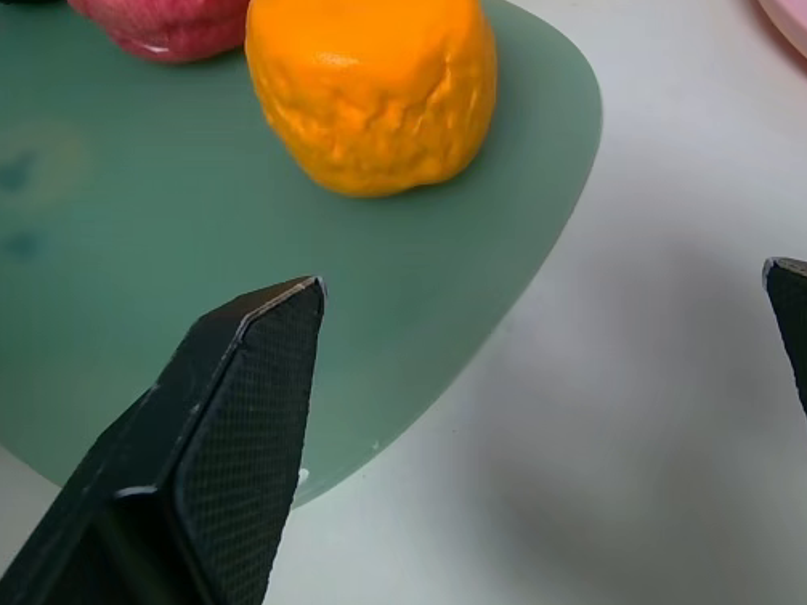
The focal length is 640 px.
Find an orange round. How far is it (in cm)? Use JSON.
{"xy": [374, 63], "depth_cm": 14.8}
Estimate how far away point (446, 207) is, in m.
0.188
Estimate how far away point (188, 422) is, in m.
0.060
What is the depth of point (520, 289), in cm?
17.4
